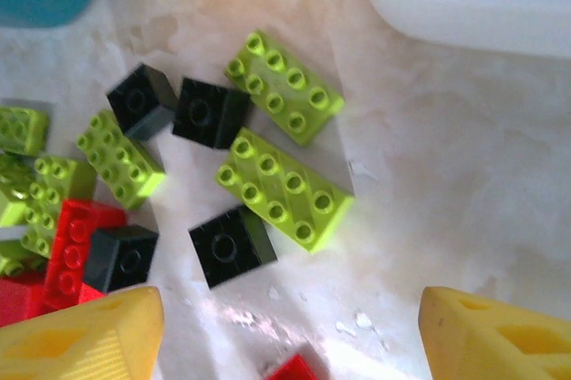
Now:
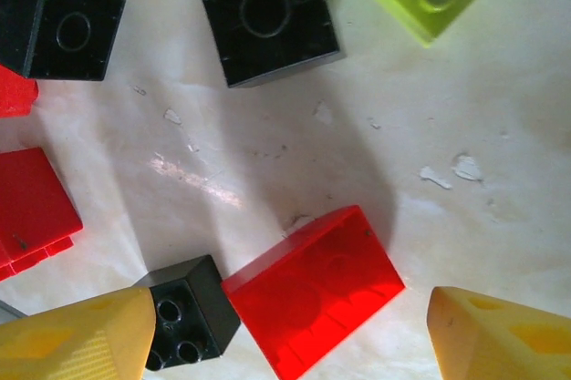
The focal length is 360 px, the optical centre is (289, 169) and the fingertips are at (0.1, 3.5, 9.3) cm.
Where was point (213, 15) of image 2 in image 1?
[199, 251]
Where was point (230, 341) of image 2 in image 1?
out of view
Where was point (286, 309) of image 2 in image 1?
out of view
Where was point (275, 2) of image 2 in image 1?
[228, 242]
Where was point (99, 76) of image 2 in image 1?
[144, 280]
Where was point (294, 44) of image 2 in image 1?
[240, 263]
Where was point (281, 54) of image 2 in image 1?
[236, 267]
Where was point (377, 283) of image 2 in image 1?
out of view
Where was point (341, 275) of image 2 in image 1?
out of view
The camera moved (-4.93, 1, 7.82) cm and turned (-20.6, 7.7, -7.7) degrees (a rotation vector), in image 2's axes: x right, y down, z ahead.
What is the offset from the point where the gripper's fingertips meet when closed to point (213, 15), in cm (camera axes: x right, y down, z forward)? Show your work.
Same point in image 1: (199, 251)
Lens distortion: small
Corrected for the turn = (199, 251) rotated by (20.6, -7.7, 7.7) degrees = (145, 104)
Shift in y = 104 - 15 = 89 px
Pixels from centre = 104 - 169 = -65 px
Depth = (focal length * move down - pixels from centre * move ahead) / shift = (360 * 1 - (-65) * 7.82) / 89 = (360 - (-508.3)) / 89 = 868.3 / 89 = 9.8 cm
Right of the camera = (x - centre x) * depth / focal length = (213 - 289) * 9.8 / 360 = -2.1 cm
Down from the camera = (y - centre y) * depth / focal length = (15 - 169) * 9.8 / 360 = -4.2 cm
Offset = (right, down, depth) - fingertips = (-2.1, -4.2, 9.8) - (0.1, 3.5, 9.3) = (-2.2, -7.7, 0.5) cm
If I closed now, would that point be between the fingertips? no
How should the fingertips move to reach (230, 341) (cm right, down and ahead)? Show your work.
Same point in image 1: out of view, so can't triangulate
Depth: about 13.0 cm
Right of the camera = (x - centre x) * depth / focal length = (230 - 289) * 13.0 / 360 = -2.1 cm
Down from the camera = (y - centre y) * depth / focal length = (341 - 169) * 13.0 / 360 = 6.2 cm
Offset = (right, down, depth) - fingertips = (-2.1, 6.2, 13.0) - (0.1, 3.5, 9.3) = (-2.2, 2.7, 3.7) cm
If I closed now, would that point be between the fingertips? no
